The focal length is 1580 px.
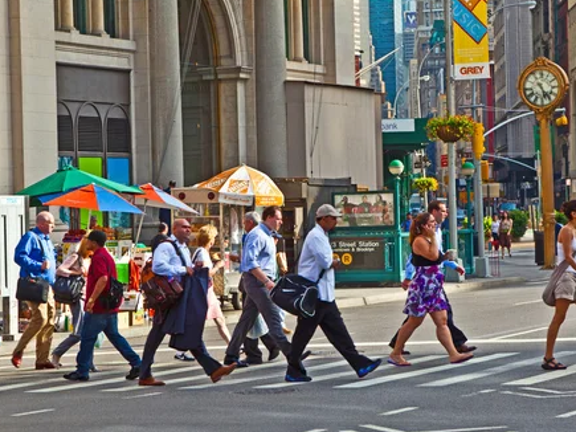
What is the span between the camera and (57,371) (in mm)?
19327

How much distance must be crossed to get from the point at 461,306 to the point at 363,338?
7.41 m

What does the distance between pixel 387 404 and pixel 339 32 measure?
3552cm

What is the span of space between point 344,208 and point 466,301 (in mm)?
6860

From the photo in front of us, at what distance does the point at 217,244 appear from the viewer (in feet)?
116

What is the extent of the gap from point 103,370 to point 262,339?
78.5 inches

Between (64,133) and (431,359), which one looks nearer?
(431,359)

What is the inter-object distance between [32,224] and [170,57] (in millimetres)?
7038

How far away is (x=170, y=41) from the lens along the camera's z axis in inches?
1539

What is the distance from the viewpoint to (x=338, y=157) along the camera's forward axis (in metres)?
46.9

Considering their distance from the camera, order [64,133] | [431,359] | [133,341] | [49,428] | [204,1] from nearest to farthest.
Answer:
[49,428], [431,359], [133,341], [64,133], [204,1]

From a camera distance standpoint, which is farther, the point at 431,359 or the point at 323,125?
the point at 323,125

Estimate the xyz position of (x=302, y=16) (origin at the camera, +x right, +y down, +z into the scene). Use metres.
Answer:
(0.44, -6.09, 48.30)

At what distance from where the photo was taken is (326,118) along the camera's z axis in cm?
4655

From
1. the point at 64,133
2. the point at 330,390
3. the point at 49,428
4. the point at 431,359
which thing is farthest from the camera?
the point at 64,133

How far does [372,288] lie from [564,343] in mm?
17461

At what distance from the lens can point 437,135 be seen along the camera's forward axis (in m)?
42.7

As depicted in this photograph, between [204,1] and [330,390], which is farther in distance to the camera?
[204,1]

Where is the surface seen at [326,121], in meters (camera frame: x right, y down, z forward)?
(1.13, -2.79, 46.52)

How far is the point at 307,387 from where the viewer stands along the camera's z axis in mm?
16218

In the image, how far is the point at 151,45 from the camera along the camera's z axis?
39.1 meters

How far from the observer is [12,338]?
79.5 ft

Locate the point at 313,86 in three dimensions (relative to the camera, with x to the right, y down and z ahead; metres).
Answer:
(0.73, -3.76, 45.98)
